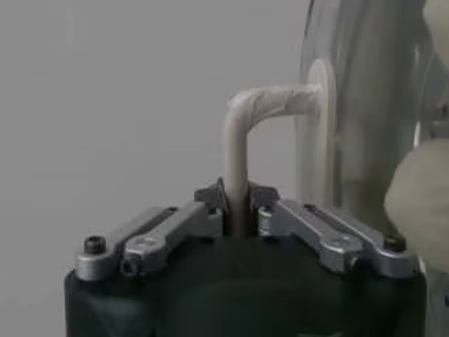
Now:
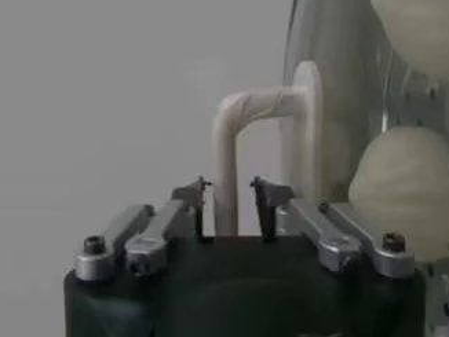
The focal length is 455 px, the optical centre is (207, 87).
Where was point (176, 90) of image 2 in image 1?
[195, 95]
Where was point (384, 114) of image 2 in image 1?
[418, 126]
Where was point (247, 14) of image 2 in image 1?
[267, 21]
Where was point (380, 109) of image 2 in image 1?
[414, 120]
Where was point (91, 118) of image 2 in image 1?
[108, 121]
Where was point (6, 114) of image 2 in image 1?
[22, 113]
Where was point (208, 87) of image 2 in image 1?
[227, 93]
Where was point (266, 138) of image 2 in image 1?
[282, 146]
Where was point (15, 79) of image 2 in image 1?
[33, 78]
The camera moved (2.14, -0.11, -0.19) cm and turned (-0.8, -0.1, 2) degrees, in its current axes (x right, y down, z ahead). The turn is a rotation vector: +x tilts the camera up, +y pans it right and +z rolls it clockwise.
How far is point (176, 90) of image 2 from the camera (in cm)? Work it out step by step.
Match in image 1: (195, 95)
Lens distortion: small
With the camera's turn undone = (195, 95) rotated by (0.8, 0.1, -2) degrees = (196, 89)
Disparity in x = 196 − 176 = 20 px
Pixels from centre = 196 − 207 = -11 px
Depth = (focal length × move right − pixels from centre × move ahead) / disparity = (455 × 2.14 − (-11) × (-0.19)) / 20 = (973.7 − 2.09) / 20 = 971.61 / 20 = 48.6 cm
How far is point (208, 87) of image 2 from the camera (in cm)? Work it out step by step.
Match in image 1: (227, 93)
Lens distortion: small
With the camera's turn undone = (227, 93) rotated by (0.8, 0.1, -2) degrees = (228, 86)
Disparity in x = 228 − 208 = 20 px
Pixels from centre = 228 − 207 = 21 px
Depth = (focal length × move right − pixels from centre × move ahead) / disparity = (455 × 2.14 − 21 × (-0.19)) / 20 = (973.7 − (-3.99)) / 20 = 977.69 / 20 = 48.9 cm
